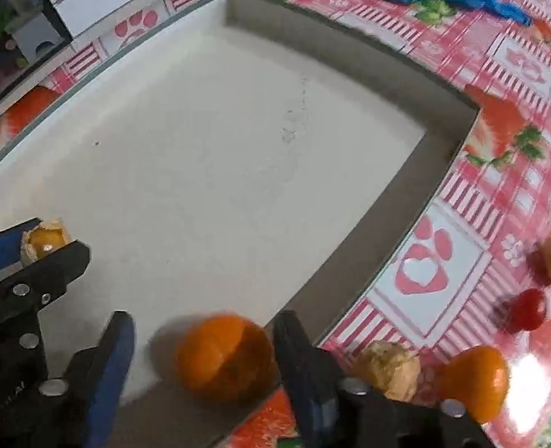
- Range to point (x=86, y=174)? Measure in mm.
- 197 millimeters
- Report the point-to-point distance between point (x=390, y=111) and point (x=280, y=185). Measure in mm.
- 91 millimeters
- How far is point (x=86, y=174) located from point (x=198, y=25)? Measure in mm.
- 145 millimeters
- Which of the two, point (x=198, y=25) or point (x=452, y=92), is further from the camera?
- Point (x=198, y=25)
